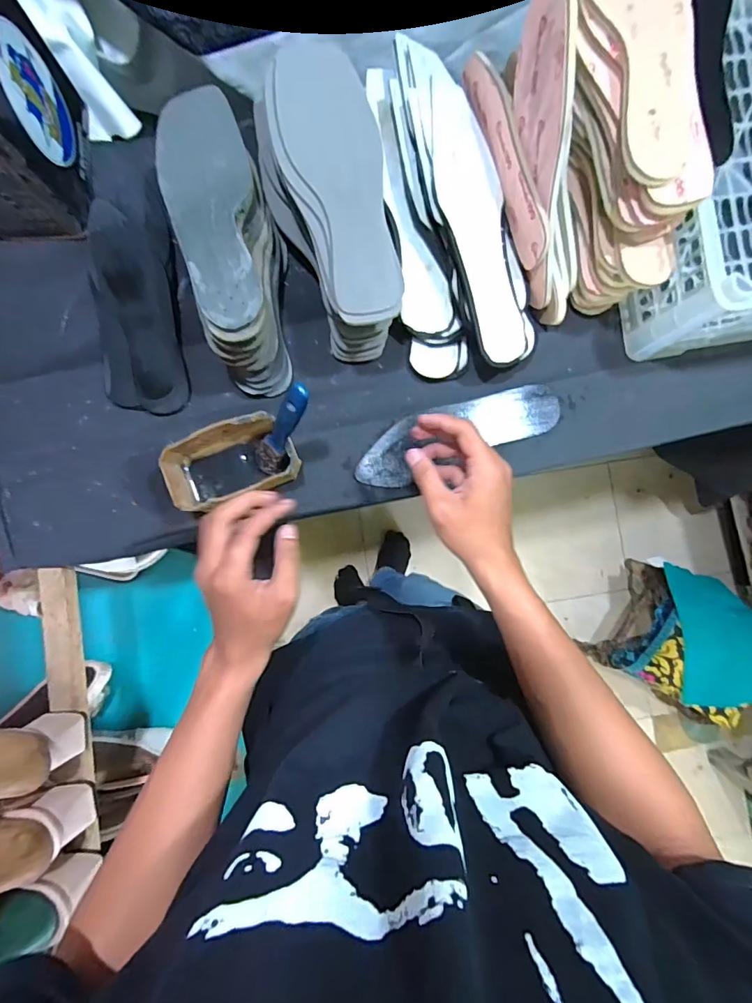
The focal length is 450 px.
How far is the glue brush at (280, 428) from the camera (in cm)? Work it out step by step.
Opposite edges: (299, 382), (264, 473)
Actual size parallel to the image plane ≈ 9.4 cm
Apparent size = √((299 - 264)² + (473 - 382)²) = 97 px
Depth = focal length × actual size / apparent size = 450 × 9.4 / 97 = 43.6 cm
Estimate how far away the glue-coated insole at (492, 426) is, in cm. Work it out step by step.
Opposite edges: (354, 475), (557, 397)
Actual size parallel to the image plane ≈ 25.4 cm
Apparent size = √((557 - 354)² + (475 - 397)²) = 217 px
Depth = focal length × actual size / apparent size = 450 × 25.4 / 217 = 52.7 cm
